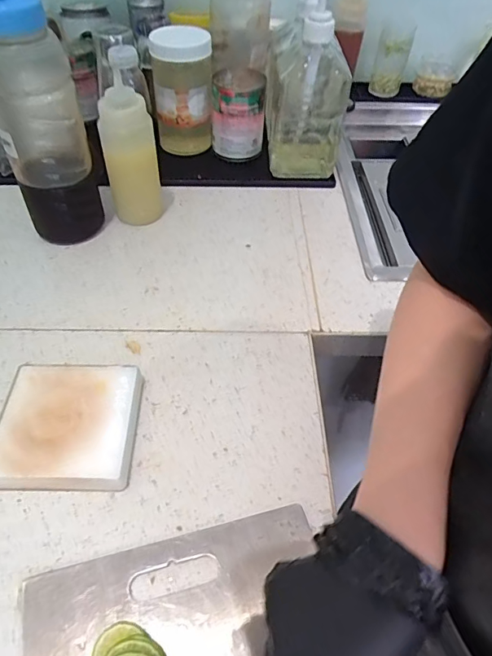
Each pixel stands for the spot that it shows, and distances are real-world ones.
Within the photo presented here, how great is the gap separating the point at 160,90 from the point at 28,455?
21.21 inches

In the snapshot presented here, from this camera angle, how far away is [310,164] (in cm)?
71.7

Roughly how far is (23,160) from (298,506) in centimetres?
47.0

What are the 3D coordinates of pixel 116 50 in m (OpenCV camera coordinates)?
(-0.174, -0.373, 0.616)

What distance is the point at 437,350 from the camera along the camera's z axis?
0.968 feet

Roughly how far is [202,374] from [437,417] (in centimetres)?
25.8

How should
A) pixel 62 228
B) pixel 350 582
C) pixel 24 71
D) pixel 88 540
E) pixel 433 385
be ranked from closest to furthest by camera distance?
pixel 350 582, pixel 433 385, pixel 88 540, pixel 24 71, pixel 62 228

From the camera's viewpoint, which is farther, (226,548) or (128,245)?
(128,245)

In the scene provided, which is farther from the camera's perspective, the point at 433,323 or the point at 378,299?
the point at 378,299

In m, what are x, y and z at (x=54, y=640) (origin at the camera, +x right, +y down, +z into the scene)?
(-0.139, 0.226, 0.317)

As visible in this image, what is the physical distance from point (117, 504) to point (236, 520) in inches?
4.08

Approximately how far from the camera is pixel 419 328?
313 millimetres

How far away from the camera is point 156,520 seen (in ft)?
1.238

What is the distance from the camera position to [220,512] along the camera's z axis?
1.258 ft

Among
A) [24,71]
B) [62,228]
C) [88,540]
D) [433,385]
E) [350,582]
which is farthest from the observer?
[62,228]

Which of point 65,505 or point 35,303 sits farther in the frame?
point 35,303

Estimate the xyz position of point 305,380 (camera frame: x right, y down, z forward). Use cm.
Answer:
(6.2, 5.6, 48.3)

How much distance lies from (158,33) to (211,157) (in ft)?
0.593

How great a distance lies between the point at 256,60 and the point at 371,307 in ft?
1.504

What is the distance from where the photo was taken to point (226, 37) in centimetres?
75.5

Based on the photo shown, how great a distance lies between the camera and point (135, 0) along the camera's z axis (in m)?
0.759

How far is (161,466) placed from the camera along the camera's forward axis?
41.0 cm

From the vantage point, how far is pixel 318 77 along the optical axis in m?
0.635
